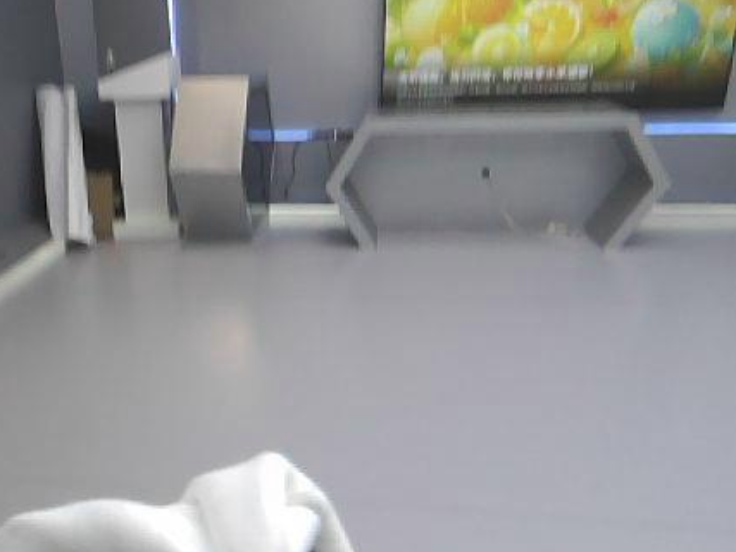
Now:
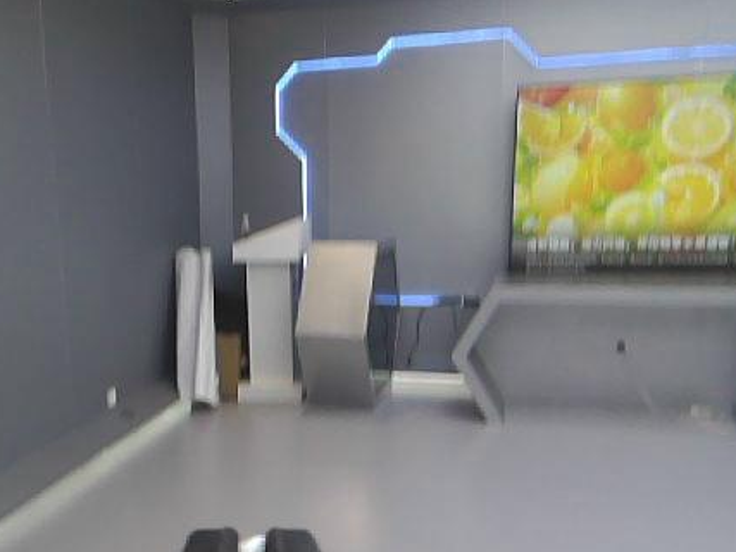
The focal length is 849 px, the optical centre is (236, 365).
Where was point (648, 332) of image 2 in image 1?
[511, 159]
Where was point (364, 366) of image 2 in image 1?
[241, 200]
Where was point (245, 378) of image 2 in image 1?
[120, 216]
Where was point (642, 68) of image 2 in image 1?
out of view
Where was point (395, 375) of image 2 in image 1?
[272, 207]
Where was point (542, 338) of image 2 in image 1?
[412, 168]
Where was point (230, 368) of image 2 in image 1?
[103, 206]
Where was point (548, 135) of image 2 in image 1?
out of view
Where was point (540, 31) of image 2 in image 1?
out of view
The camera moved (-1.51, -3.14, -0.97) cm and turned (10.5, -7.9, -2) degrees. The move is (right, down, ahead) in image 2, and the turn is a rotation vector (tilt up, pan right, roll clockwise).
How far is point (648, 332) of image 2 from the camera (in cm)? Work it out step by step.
In image 1: (511, 159)
Lens distortion: small
Corrected for the turn = (511, 159) rotated by (-10.5, 7.9, 2) degrees = (643, 324)
Disparity in y = 324 - 332 = -8 px, too small to triangulate
Estimated depth: about 349.7 cm
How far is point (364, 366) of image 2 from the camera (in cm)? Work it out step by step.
In image 1: (241, 200)
Lens distortion: small
Corrected for the turn = (241, 200) rotated by (-10.5, 7.9, 2) degrees = (361, 359)
Disparity in y = 359 - 366 = -7 px, too small to triangulate
Estimated depth: about 373.7 cm
